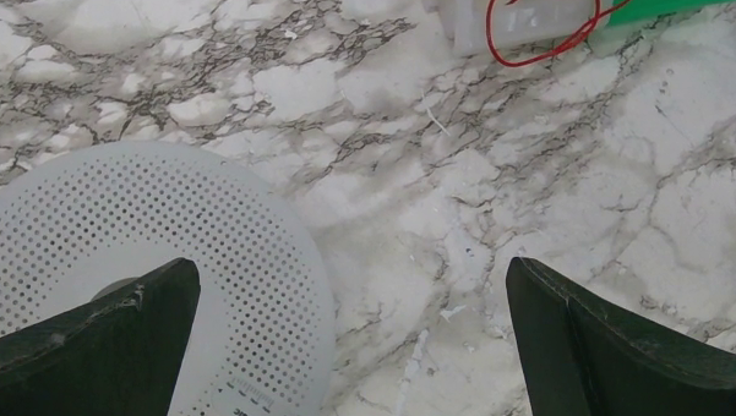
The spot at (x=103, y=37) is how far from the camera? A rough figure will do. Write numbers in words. three hundred sixty millimetres
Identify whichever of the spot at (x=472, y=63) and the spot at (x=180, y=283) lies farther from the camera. the spot at (x=472, y=63)
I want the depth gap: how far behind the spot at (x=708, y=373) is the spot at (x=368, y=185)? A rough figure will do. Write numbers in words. two hundred ninety-four millimetres
